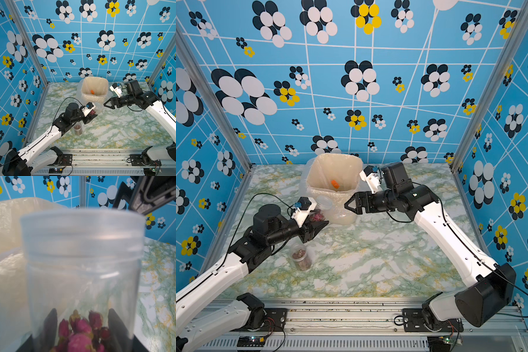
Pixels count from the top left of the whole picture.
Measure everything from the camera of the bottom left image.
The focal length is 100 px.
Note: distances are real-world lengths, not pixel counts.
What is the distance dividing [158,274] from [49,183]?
0.707 meters

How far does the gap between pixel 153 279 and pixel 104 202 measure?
1.893 feet

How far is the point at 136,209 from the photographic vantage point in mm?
96

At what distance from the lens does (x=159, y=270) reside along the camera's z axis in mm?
471

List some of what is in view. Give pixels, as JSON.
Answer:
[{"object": "clear jar", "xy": [81, 267]}]

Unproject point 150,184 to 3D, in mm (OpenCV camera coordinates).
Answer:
(55, -65, 87)

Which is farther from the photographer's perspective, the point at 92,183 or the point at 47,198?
the point at 92,183

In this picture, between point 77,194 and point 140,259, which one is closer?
point 140,259

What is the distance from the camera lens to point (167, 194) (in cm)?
8.9

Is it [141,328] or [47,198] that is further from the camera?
[47,198]

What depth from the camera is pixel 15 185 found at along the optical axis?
0.400 meters

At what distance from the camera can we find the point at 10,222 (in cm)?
23.5

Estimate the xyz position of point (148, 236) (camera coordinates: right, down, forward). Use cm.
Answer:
(40.5, -17.6, 69.4)

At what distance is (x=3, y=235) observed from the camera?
0.766ft

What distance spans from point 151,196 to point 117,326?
0.353 feet

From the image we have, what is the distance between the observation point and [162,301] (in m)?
0.374

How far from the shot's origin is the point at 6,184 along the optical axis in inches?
14.67

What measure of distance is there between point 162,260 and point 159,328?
0.318 metres
